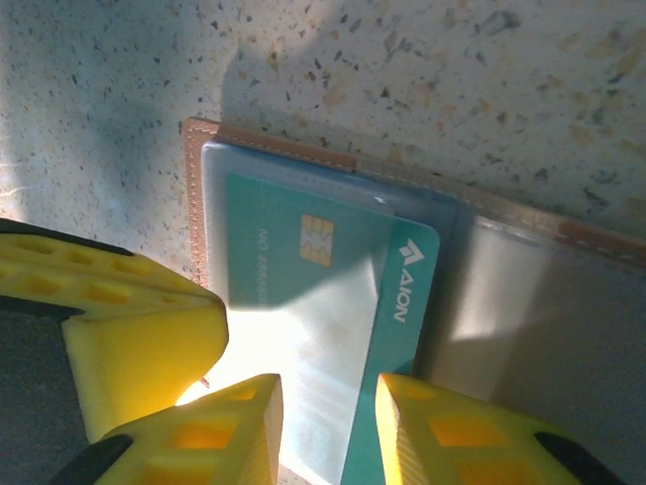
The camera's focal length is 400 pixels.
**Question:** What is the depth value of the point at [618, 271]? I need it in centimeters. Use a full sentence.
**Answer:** The z-distance from the camera to the point at [618, 271] is 6.6 cm.

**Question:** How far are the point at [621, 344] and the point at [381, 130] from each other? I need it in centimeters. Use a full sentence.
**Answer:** A straight line from the point at [621, 344] to the point at [381, 130] would be 6.0 cm long.

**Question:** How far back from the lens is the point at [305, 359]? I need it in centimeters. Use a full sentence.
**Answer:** The camera is separated from the point at [305, 359] by 10.5 cm.

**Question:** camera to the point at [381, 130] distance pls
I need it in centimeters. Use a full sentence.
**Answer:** In camera coordinates, the point at [381, 130] has a depth of 8.6 cm.

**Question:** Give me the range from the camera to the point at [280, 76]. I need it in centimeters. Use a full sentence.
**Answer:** Measured from the camera, the point at [280, 76] is 9.8 cm away.

